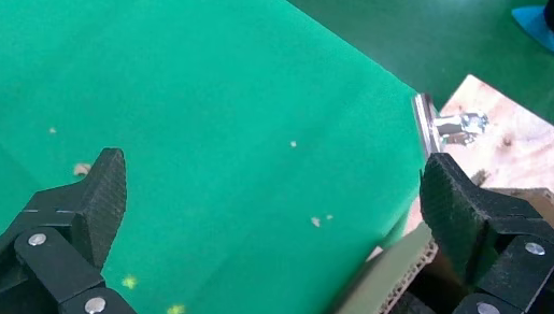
Has the spot at pixel 296,258 got more than 200 millimeters of space between it and the camera?
[A] Yes [B] No
-> A
How distant is the spot at pixel 48,122 from the spot at pixel 82,150?
[A] 24 millimeters [B] 114 millimeters [C] 52 millimeters
-> C
i need the depth for the spot at pixel 82,150
[A] 717 millimeters [B] 473 millimeters [C] 312 millimeters
-> B
For this image, determine the depth of the spot at pixel 48,122.
[A] 483 millimeters [B] 1677 millimeters [C] 900 millimeters
-> A
Work out which of the spot at pixel 150,216 and the spot at pixel 87,13 is closer to the camera.
[A] the spot at pixel 87,13 [B] the spot at pixel 150,216
-> B
How far is it from the spot at pixel 296,258 over to the spot at pixel 87,13?
[A] 359 millimeters [B] 690 millimeters
-> A
